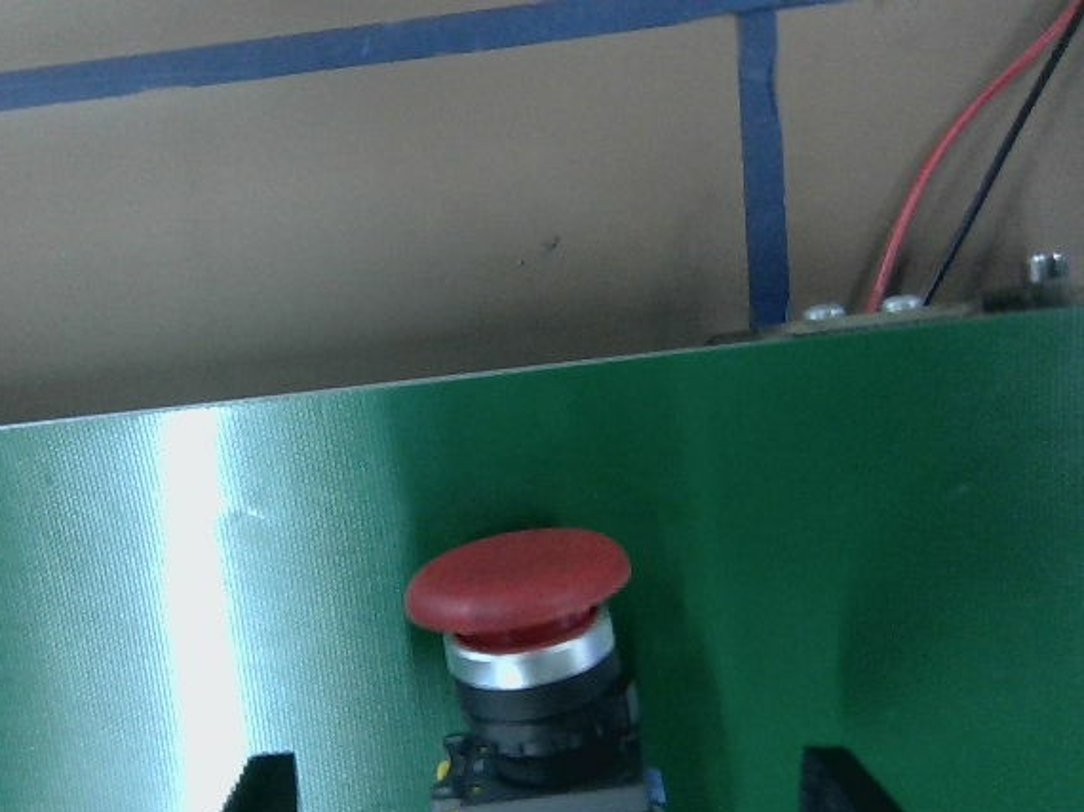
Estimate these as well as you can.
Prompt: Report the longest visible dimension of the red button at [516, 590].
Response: 4.1 cm

